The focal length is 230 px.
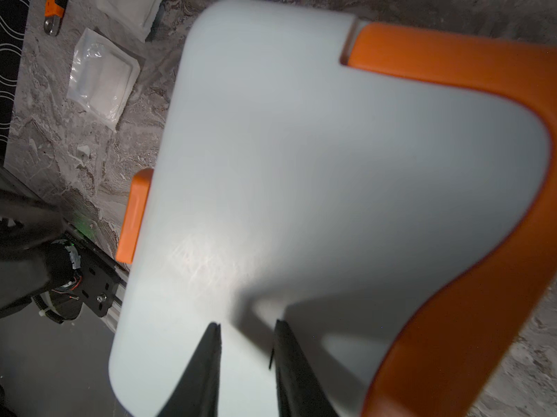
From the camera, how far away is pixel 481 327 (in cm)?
7.9

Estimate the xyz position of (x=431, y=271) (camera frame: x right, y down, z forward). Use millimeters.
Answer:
(47, 18, 80)

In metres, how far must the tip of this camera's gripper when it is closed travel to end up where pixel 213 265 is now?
0.032

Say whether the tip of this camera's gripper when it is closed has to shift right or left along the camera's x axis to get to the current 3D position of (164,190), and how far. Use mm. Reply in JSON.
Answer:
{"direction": "left", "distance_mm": 44}

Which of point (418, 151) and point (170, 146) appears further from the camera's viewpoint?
point (170, 146)

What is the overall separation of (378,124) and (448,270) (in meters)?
0.048

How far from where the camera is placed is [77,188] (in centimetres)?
32.0

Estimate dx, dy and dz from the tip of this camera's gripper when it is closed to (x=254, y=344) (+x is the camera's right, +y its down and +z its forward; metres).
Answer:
(0.001, 0.004, 0.002)

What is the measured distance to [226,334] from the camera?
10.1cm

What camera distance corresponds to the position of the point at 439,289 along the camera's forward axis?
82 millimetres

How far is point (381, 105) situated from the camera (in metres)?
0.080

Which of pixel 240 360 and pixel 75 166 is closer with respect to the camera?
pixel 240 360

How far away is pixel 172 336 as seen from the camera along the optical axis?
110 mm

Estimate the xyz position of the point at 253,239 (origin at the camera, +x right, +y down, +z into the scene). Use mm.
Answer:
(-11, 11, 94)

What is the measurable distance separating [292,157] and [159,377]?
120 millimetres

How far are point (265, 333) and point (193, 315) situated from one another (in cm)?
3.5

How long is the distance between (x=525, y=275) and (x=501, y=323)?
1.5 centimetres

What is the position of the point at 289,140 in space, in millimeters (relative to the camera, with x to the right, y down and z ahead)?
(4, -24, 88)

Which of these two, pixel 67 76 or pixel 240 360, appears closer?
pixel 240 360

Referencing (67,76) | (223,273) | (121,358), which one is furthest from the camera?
(67,76)

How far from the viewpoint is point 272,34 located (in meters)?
0.087

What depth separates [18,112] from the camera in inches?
13.37

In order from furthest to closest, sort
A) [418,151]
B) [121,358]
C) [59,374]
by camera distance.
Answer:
1. [59,374]
2. [121,358]
3. [418,151]

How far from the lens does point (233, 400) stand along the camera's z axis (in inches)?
4.03

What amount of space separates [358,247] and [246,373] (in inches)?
2.70

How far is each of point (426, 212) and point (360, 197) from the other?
19mm

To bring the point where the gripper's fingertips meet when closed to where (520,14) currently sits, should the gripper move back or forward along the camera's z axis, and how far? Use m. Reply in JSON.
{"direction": "forward", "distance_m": 0.101}
